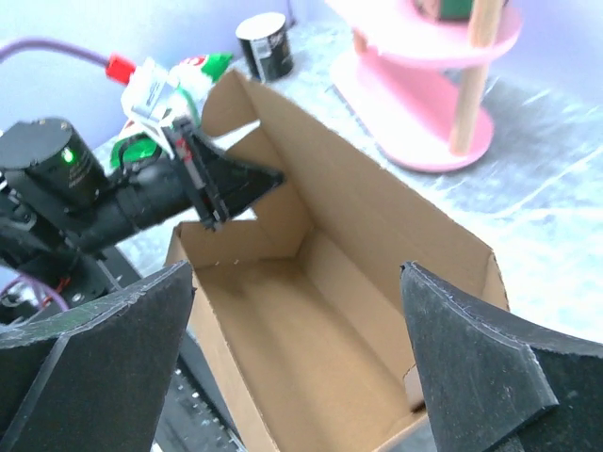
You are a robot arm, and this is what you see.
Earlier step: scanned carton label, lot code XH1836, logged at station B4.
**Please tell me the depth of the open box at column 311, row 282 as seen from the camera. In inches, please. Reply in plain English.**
18.7 inches.

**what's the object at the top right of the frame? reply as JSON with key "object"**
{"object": "pink tiered stand"}

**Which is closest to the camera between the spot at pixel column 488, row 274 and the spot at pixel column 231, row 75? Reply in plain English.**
The spot at pixel column 488, row 274 is the nearer one.

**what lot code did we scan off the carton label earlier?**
The lot code scanned was XH1836.

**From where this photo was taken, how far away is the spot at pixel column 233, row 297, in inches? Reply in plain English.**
I'd say 15.7 inches.

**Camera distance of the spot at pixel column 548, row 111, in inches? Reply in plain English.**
24.4 inches, roughly.

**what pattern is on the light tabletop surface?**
Grey and white marbling

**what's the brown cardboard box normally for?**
It's normally used for storing, packing or shipping things.

